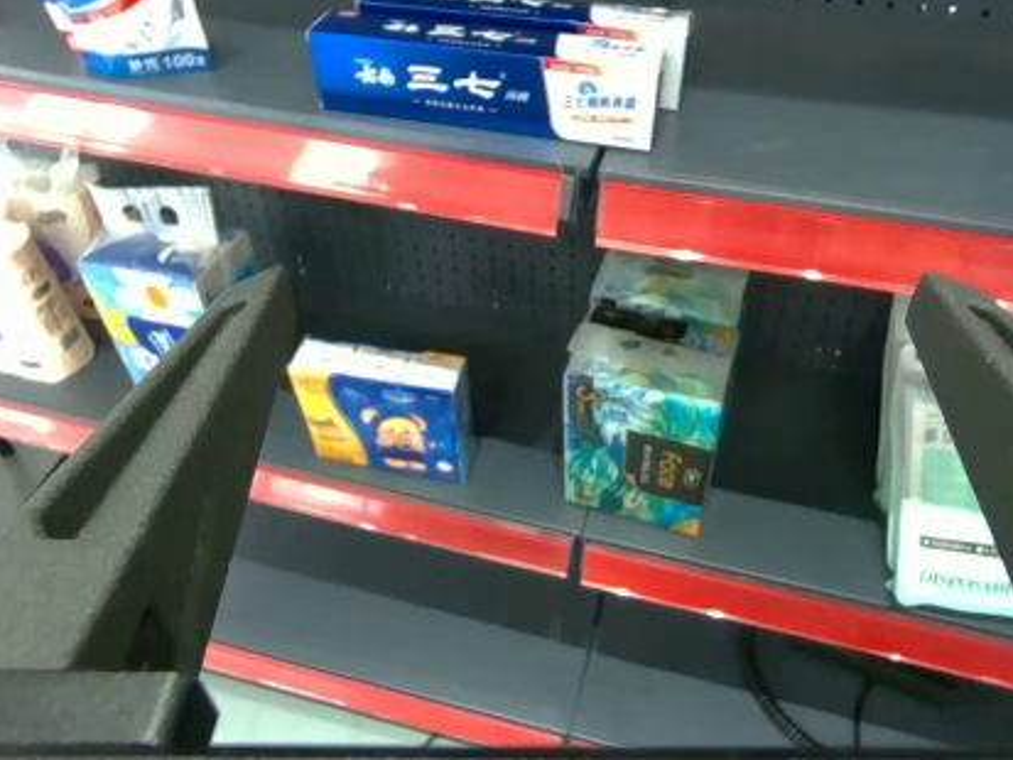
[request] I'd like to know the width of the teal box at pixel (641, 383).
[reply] Around 13 cm
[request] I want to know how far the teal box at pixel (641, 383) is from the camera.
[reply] Around 65 cm
